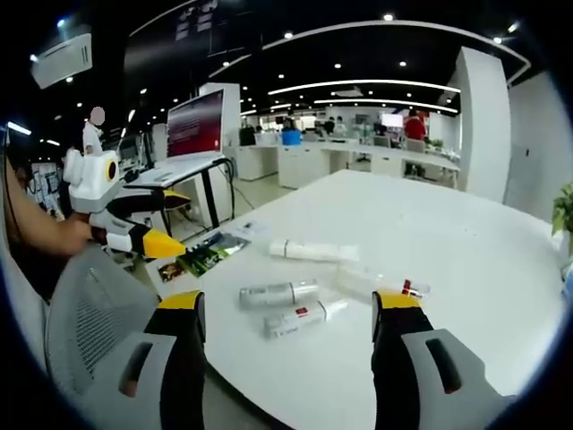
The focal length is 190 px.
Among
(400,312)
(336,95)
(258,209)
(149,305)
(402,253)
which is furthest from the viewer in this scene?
(336,95)

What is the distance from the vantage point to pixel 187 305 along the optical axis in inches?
3.30

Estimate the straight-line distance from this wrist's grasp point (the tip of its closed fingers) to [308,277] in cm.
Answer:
21.7

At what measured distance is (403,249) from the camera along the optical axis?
1.244 feet

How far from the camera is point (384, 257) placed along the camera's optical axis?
14.31 inches

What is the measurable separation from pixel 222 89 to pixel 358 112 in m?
5.636

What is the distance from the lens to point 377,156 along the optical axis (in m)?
2.149

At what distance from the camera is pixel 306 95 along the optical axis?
5009mm

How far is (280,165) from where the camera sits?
3179 millimetres

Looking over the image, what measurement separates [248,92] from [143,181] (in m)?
5.516

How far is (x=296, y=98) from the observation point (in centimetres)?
505.1

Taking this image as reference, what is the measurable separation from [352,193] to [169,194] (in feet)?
2.166

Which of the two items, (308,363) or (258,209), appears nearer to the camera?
(308,363)

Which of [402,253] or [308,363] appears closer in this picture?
[308,363]

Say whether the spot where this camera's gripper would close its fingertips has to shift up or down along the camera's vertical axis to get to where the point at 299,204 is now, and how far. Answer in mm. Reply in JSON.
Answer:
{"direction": "up", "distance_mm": 81}

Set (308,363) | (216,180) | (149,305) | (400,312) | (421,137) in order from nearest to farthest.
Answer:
(400,312) → (308,363) → (149,305) → (216,180) → (421,137)

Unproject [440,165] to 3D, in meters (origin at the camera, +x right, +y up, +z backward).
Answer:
(1.877, 0.579, -1.741)

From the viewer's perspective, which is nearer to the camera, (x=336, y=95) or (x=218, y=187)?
(x=218, y=187)

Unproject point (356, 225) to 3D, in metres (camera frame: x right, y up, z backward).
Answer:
(0.189, -0.037, -0.501)

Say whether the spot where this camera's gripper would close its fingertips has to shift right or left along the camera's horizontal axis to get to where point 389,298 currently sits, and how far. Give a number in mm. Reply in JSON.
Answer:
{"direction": "right", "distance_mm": 47}

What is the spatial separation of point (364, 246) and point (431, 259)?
0.168m

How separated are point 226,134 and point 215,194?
273.4 centimetres

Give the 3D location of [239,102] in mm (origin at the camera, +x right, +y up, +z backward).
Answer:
(-1254, 2808, -4177)

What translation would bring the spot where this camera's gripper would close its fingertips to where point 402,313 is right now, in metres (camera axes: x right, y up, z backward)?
(0.048, 0.003, 0.053)

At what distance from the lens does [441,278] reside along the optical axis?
273 millimetres

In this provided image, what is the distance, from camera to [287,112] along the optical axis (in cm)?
515.0

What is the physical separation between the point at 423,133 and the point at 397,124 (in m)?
1.007
